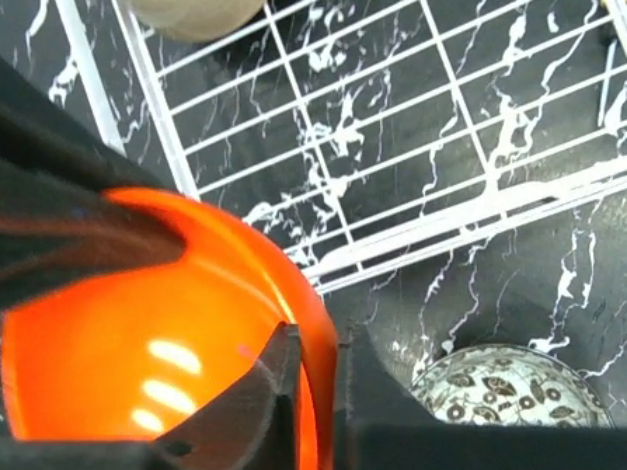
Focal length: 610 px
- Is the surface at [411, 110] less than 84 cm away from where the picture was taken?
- yep
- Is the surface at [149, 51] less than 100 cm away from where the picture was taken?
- yep
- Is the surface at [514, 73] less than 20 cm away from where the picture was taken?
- nope
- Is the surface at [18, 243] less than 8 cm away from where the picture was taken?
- nope
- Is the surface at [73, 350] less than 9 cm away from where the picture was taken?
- nope
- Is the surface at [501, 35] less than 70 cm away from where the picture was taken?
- yep
